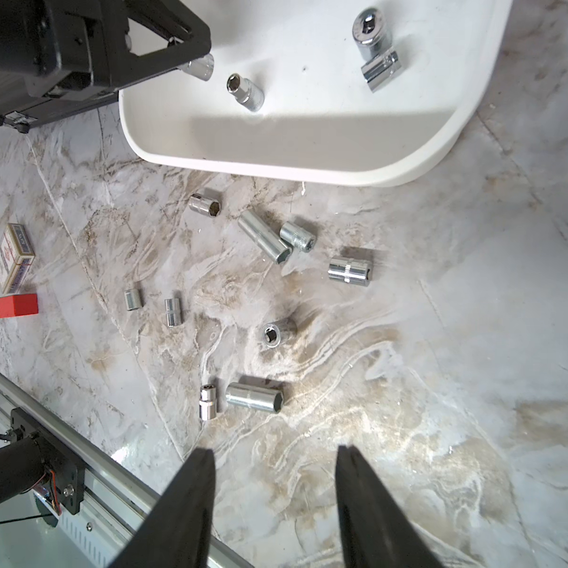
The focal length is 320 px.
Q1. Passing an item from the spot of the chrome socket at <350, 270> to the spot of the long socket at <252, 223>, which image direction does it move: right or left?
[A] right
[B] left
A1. B

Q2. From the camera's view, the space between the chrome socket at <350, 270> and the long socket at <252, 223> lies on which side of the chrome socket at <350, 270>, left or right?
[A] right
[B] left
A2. B

